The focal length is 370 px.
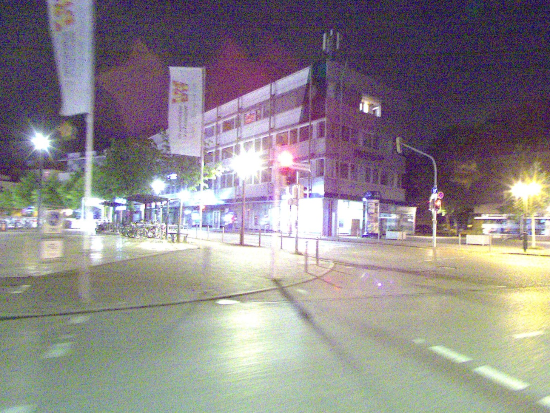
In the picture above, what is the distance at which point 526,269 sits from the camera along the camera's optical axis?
12187 mm

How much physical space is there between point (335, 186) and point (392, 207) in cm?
1125

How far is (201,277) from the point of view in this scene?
370 inches

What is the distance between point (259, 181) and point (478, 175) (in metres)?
24.5

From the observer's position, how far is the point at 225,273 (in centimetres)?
995

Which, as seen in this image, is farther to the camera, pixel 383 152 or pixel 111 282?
pixel 383 152

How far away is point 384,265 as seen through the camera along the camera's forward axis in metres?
12.9

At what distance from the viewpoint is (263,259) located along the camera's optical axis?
1303cm

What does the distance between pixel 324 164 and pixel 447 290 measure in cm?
2768

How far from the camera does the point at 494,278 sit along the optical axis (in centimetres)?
987

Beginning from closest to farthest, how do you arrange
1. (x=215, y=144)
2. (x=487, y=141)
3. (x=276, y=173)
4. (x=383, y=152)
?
(x=276, y=173) → (x=383, y=152) → (x=215, y=144) → (x=487, y=141)

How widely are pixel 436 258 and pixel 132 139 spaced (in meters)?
22.9

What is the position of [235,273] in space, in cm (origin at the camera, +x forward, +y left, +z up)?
(994, 104, -170)

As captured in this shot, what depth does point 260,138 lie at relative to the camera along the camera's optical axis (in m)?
43.2

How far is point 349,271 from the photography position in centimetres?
1104

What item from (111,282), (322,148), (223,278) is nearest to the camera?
(111,282)

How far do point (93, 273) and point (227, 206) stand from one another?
4135cm

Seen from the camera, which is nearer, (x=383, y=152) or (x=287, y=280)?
(x=287, y=280)

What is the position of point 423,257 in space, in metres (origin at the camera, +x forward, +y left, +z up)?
(15.45, -6.40, -2.12)

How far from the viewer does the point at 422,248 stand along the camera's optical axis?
2055 centimetres

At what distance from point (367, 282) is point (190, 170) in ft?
45.8

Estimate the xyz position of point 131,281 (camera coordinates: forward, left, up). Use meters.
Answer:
(8.60, 3.19, -1.62)

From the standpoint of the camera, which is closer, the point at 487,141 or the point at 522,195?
the point at 522,195
